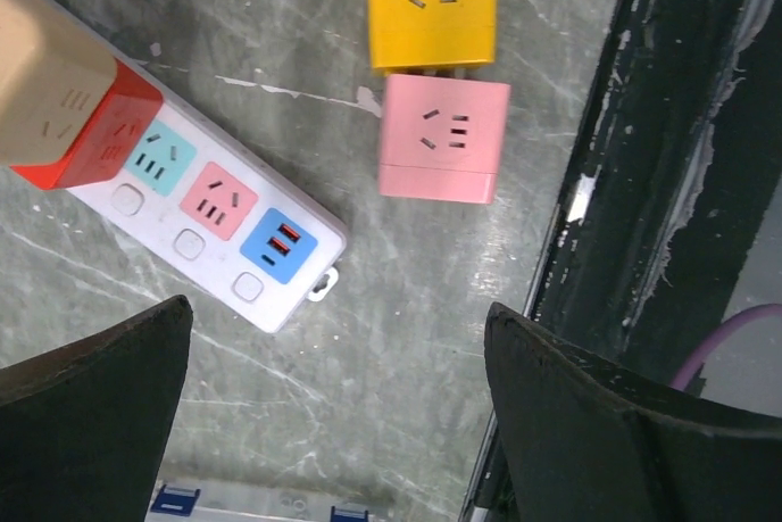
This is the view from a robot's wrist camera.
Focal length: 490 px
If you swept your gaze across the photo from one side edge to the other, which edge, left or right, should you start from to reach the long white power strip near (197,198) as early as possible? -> Left
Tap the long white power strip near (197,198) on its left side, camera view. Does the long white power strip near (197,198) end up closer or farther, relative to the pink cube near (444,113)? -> Closer
